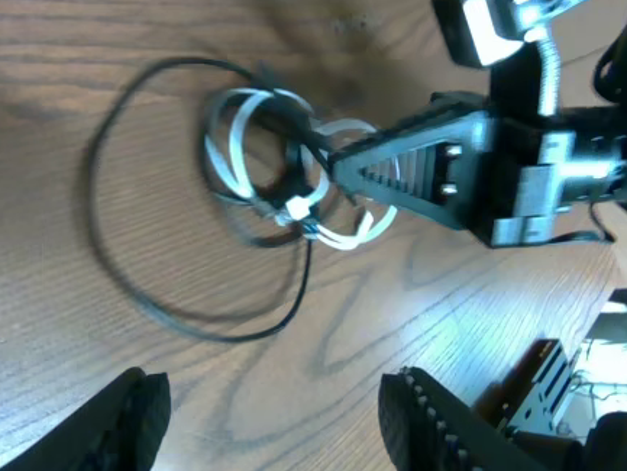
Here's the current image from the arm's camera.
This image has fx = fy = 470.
So is the surface at (193, 210) further from the camera than 56 centimeters, would you say? -> No.
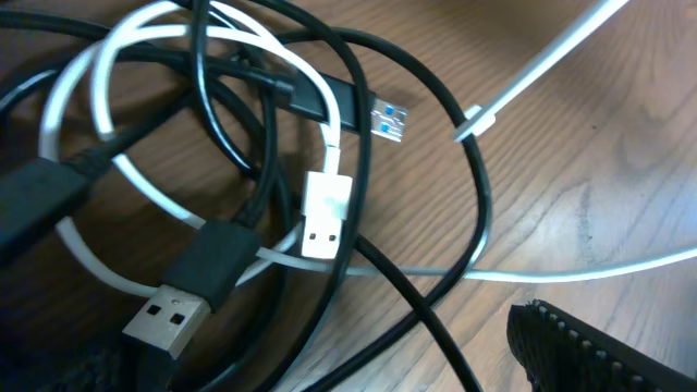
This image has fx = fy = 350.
So is the surface at (187, 19) further from the camera than 30 centimeters, would you say? -> No.
